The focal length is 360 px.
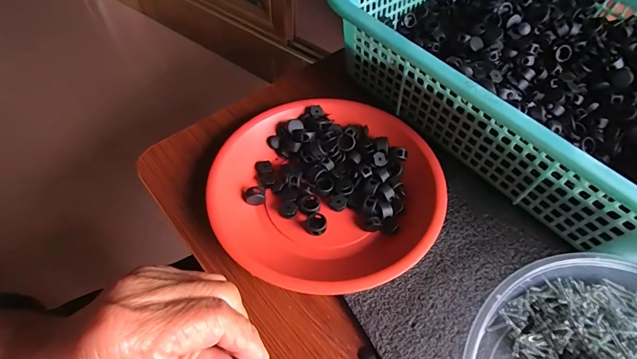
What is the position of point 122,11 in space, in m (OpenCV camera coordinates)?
(-0.806, -0.692, 1.470)

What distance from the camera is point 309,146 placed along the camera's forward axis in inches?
12.73

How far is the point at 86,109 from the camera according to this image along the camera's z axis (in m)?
1.868

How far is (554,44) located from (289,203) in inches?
12.58

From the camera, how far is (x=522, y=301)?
27.4 cm

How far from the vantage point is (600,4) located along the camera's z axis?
40.3 cm

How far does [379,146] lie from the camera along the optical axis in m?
0.324

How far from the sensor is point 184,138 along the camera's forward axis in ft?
1.184

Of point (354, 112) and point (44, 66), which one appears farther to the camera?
point (44, 66)

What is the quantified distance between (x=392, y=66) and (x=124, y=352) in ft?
0.975

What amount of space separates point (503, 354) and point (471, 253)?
0.251 feet

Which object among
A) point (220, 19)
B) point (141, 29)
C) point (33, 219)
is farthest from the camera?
point (33, 219)

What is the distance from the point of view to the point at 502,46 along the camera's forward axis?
1.242 ft

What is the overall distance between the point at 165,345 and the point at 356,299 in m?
0.156

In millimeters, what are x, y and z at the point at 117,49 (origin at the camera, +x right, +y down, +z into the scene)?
(-923, -597, 1645)

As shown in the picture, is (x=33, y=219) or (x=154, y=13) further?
(x=33, y=219)

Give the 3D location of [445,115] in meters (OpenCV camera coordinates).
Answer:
(0.113, -0.056, 0.316)

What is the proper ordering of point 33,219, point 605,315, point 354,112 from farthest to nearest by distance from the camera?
1. point 33,219
2. point 354,112
3. point 605,315

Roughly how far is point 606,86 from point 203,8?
1373 mm

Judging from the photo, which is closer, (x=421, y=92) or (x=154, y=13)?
(x=421, y=92)

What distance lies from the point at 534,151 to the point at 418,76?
0.366 ft

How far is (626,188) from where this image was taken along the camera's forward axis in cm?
22.1

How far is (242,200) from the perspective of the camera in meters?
0.313
